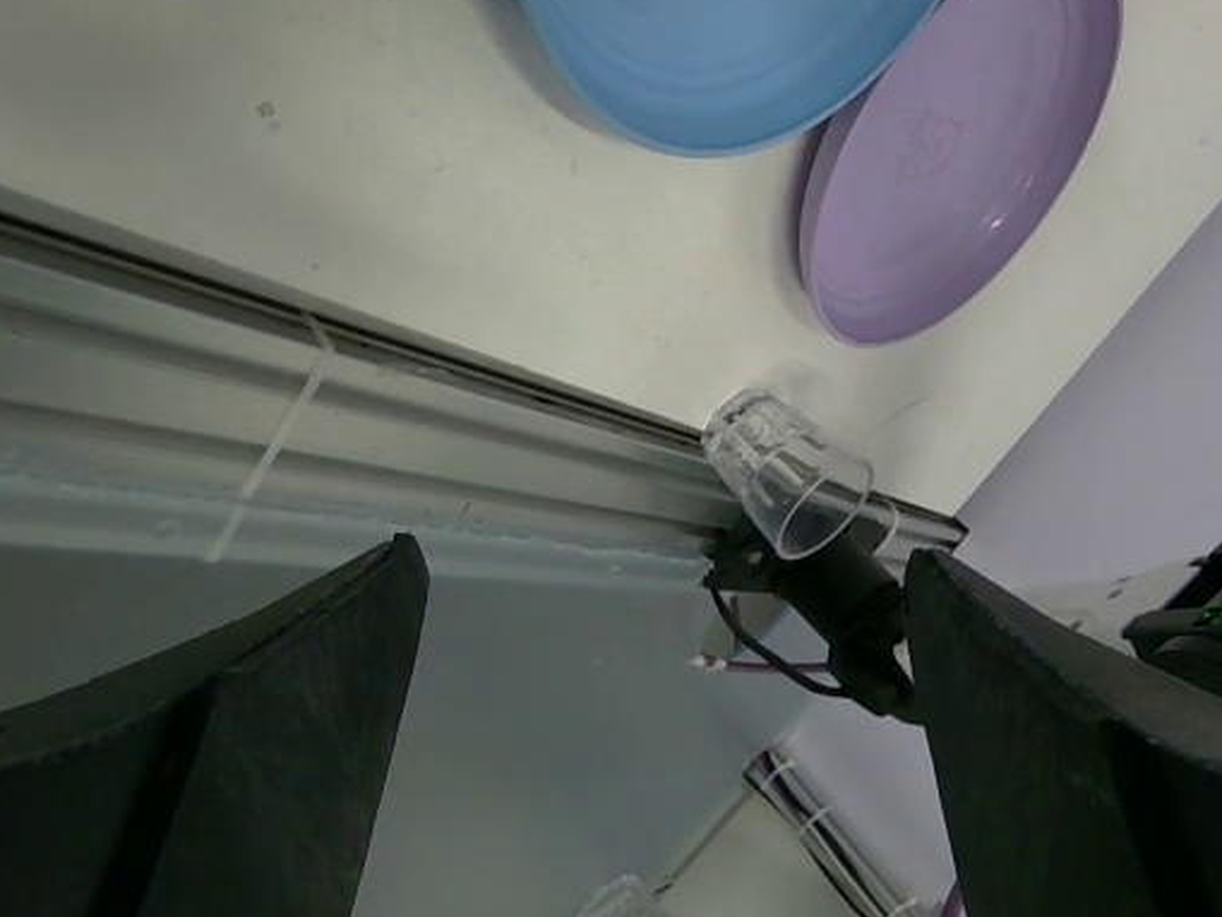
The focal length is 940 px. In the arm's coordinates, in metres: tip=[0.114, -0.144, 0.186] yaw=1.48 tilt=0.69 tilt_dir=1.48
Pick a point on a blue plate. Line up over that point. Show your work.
Blue plate: at (716, 6)
Where the gripper would land: (234, 92)
Gap right in the picture ≈ 0.153 m
Gap up in the picture ≈ -0.019 m (as if seen from straight overhead; perspective puts the point's pixel above the landing spot)
Picture right, in the arm's axes = (cos(yaw), sin(yaw)) = (cos(1.48), sin(1.48)) = (0.091, 0.996)
Picture up, in the arm's axes = (-sin(yaw), cos(yaw)) = (-0.996, 0.091)
Move = gap right × picture right + gap up × picture up = 0.153 × (0.091, 0.996) + (-0.019) × (-0.996, 0.091) = (0.033, 0.151) m
Target = tip + move = (0.114, -0.144) + (0.033, 0.151) = (0.147, 0.007) m
Length of the move = √(0.033² + 0.151²) = 0.155 m
Already lined up (within 0.02 m)? 0.155 ≥ 0.02, so no
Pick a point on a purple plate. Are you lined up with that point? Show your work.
Purple plate: at (935, 174)
Where the gripper would land: (234, 92)
Gap right in the picture ≈ 0.293 m
Gap up in the picture ≈ -0.142 m
Picture right, in the arm's axes = (cos(yaw), sin(yaw)) = (cos(1.48), sin(1.48)) = (0.091, 0.996)
Picture up, in the arm's axes = (-sin(yaw), cos(yaw)) = (-0.996, 0.091)
Move = gap right × picture right + gap up × picture up = 0.293 × (0.091, 0.996) + (-0.142) × (-0.996, 0.091) = (0.168, 0.279) m
Target = tip + move = (0.114, -0.144) + (0.168, 0.279) = (0.282, 0.135) m
Length of the move = √(0.168² + 0.279²) = 0.326 m
Lined up (within 0.02 m)? 0.326 ≥ 0.02, so no
